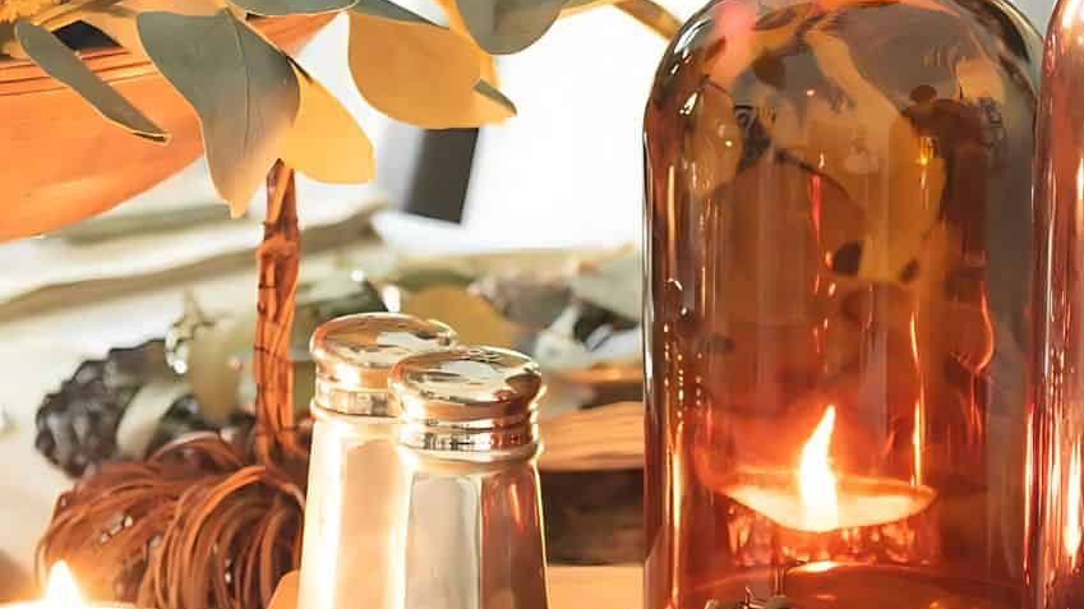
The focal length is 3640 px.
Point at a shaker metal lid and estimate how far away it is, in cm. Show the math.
Location: (465, 386)
Edge pixels: (390, 388), (542, 382)
Size in pixels = √((542 − 390)² + (388 − 382)²) = 152 px
True size ≈ 4.4 cm
Distance = focal length × true size ÷ size in pixels = 3640 × 4.4 ÷ 152 = 105.4 cm
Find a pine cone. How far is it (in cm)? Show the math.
Location: (104, 407)
Edge pixels: (37, 443), (164, 373)
Size in pixels = √((164 − 37)² + (443 − 373)²) = 145 px
True size ≈ 5.4 cm
Distance = focal length × true size ÷ size in pixels = 3640 × 5.4 ÷ 145 = 135.6 cm
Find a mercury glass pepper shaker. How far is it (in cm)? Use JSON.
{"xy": [466, 522], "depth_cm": 105.7}
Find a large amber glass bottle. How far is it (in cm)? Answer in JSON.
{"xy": [844, 277], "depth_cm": 106.6}
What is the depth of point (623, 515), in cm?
126.1
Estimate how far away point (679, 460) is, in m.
1.088
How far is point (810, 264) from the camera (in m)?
1.067
